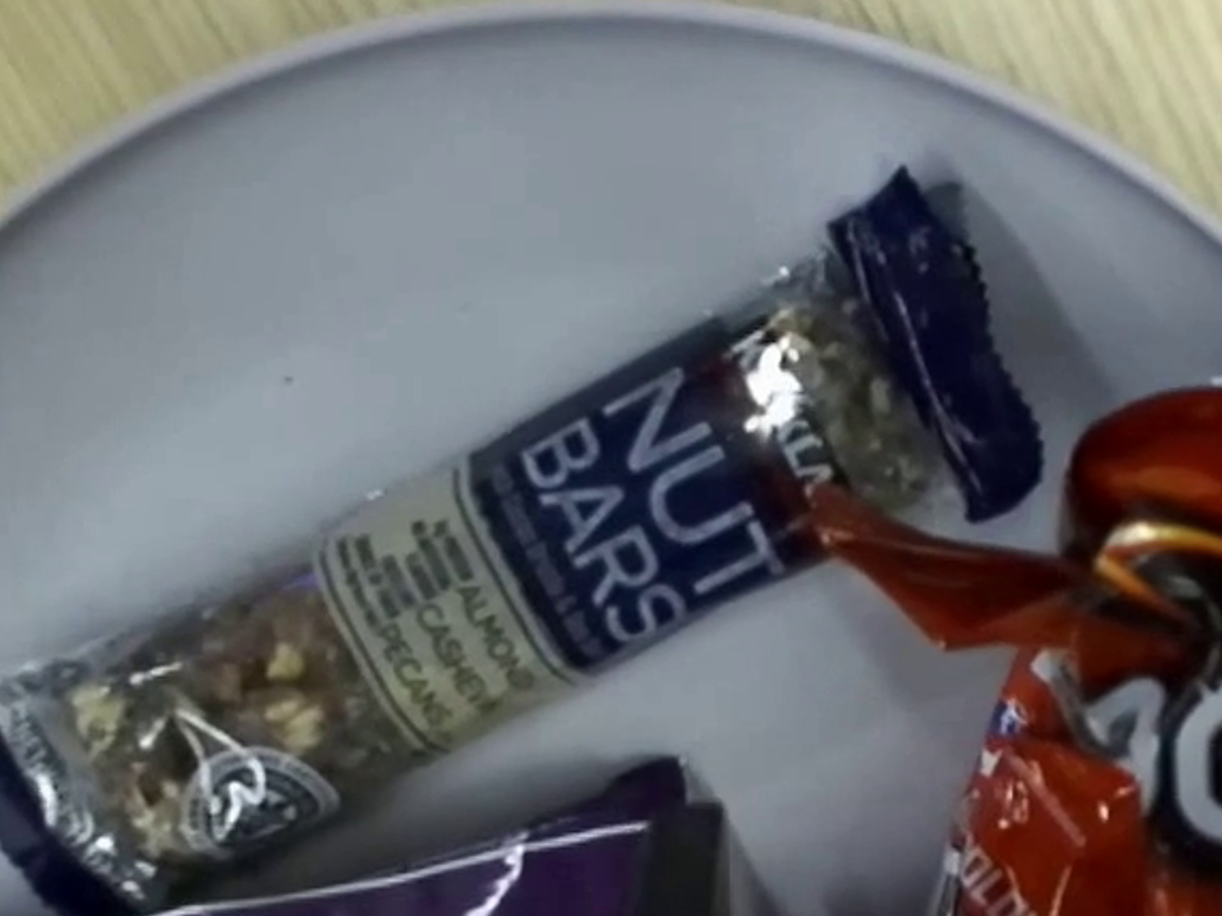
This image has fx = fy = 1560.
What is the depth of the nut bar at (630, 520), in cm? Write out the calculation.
Actual span ≈ 15.7 cm
Endpoints: (15, 863), (986, 323)
Span in pixels = √((986 - 15)² + (863 - 323)²) = 1111 px
Depth = focal length · actual span / span in pixels = 1560 · 15.7 / 1111 = 22.0 cm
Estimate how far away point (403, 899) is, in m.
0.212
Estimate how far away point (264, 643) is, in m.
0.209
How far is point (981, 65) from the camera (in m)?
0.215
